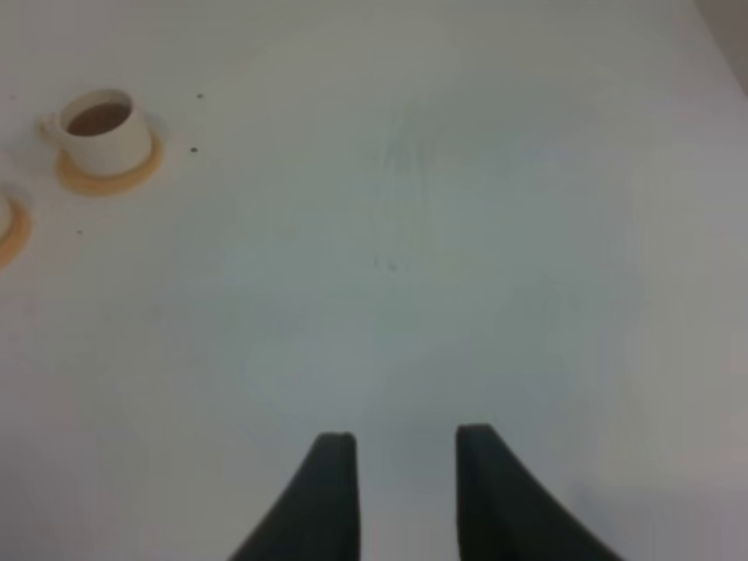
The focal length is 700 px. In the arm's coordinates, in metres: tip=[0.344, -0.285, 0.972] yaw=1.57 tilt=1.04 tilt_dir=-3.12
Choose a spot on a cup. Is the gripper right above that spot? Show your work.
Cup: pixel (102, 131)
Going straight down, the gripper lands: below the picture
Offset right in the picture ~ -0.200 m
Offset up in the picture ~ 0.340 m
Picture right, in the arm's axes = (cos(yaw), sin(yaw)) = (cos(1.57), sin(1.57)) = (0.001, 1.000)
Picture up, in the arm's axes = (-sin(yaw), cos(yaw)) = (-1.000, 0.001)
Move = offset right * picture right + offset up * picture up = -0.200 * (0.001, 1.000) + 0.340 * (-1.000, 0.001) = (-0.340, -0.200) m
Goal = tip + move = (0.344, -0.285) + (-0.340, -0.200) = (0.004, -0.485) m
Distance to move = sqrt((-0.340)**2 + (-0.200)**2) = 0.394 m
Lined up (within 0.02 m)? 0.394 >= 0.02, so no
